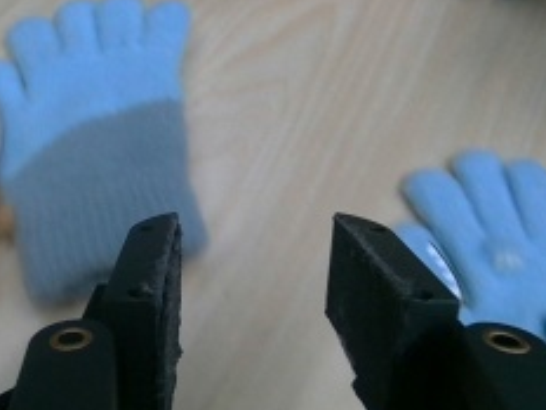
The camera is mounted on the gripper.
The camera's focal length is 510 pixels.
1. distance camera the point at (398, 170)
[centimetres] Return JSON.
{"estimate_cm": 20.1}
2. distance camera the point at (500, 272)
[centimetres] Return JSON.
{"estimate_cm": 17.3}
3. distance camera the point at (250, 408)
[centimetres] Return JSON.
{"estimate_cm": 14.5}
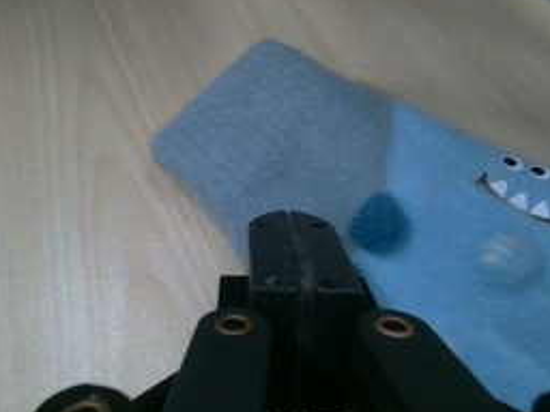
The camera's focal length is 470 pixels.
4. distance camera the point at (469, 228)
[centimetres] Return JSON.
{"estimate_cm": 11.2}
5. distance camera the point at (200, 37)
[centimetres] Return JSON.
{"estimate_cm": 17.1}
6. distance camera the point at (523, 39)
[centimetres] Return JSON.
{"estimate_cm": 15.6}
